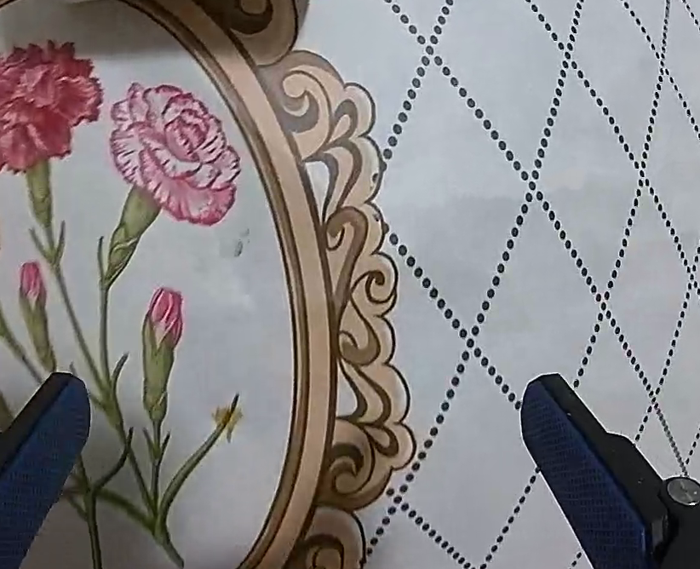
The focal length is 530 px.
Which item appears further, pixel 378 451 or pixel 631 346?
pixel 631 346

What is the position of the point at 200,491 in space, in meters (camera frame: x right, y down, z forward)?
(-0.047, 0.068, 0.157)

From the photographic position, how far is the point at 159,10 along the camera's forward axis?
142 millimetres

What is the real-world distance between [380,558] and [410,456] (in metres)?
0.04

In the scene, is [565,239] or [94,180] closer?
[94,180]

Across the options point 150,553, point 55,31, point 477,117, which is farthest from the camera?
point 477,117

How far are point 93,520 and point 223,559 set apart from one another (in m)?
0.05

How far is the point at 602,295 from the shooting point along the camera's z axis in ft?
0.65

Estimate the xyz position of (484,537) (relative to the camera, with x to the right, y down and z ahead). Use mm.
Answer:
(55, 103, 190)

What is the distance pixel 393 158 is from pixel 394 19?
0.166 ft

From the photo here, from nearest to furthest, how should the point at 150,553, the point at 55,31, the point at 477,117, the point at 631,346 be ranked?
the point at 55,31 → the point at 150,553 → the point at 477,117 → the point at 631,346

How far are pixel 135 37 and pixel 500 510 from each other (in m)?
0.22

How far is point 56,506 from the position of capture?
0.470ft

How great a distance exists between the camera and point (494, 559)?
193mm

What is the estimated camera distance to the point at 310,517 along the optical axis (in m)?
0.17

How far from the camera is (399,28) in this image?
16.6 centimetres

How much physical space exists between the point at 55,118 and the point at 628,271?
0.733 ft

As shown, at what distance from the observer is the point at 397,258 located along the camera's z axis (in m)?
0.17

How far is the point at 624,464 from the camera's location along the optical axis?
0.08 metres

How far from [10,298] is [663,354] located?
0.26m

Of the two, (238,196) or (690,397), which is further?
(690,397)

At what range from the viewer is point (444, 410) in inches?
7.06

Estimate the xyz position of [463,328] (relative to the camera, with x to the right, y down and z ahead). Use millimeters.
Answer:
(39, 16, 179)
